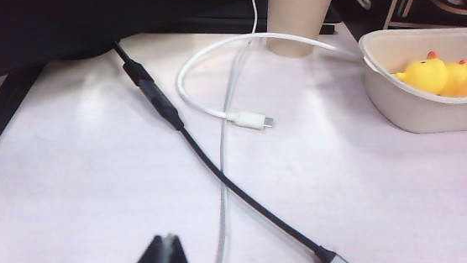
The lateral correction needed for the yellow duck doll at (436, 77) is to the right.
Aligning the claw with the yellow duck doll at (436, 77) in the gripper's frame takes 20.8 cm right and 6.8 cm down.
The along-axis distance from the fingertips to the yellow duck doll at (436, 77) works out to 23.7 cm.
